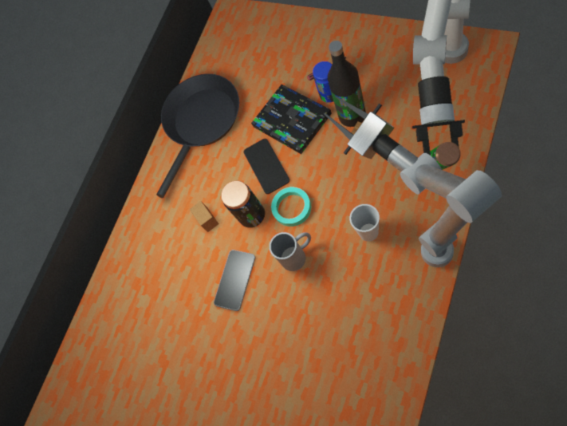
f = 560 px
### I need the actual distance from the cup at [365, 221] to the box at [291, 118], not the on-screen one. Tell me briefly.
It comes to 0.37 metres.

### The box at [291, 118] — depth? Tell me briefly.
It's about 1.54 metres away.

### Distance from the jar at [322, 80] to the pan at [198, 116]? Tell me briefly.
~0.40 metres

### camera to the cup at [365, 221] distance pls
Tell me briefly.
Roughly 1.39 metres from the viewpoint.

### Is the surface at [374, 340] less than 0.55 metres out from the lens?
No

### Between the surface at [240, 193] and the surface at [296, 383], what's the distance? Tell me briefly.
Roughly 0.47 metres.

